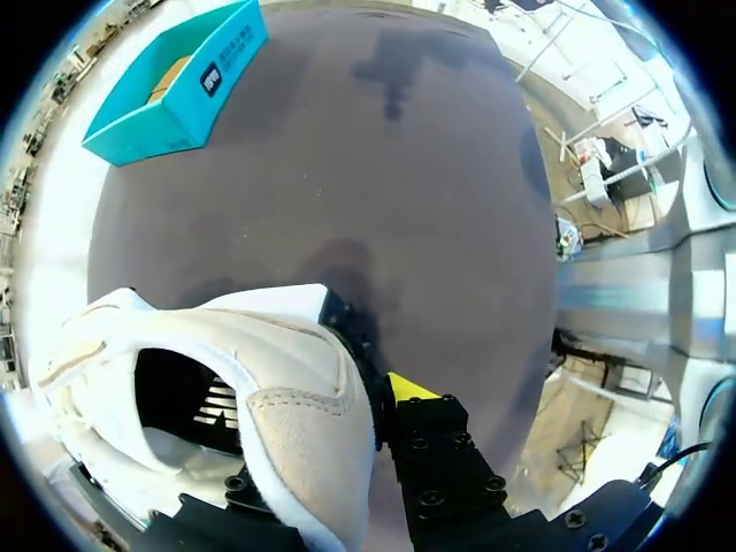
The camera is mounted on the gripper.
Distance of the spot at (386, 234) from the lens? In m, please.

Its depth is about 0.324 metres.

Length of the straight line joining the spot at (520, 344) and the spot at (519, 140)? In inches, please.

About 15.6 inches.

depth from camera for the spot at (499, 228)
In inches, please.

13.5 inches, roughly.

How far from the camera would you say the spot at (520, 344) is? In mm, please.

Looks like 342 millimetres.

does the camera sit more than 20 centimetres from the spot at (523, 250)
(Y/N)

Y

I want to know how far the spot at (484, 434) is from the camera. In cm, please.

About 33.1 centimetres from the camera.

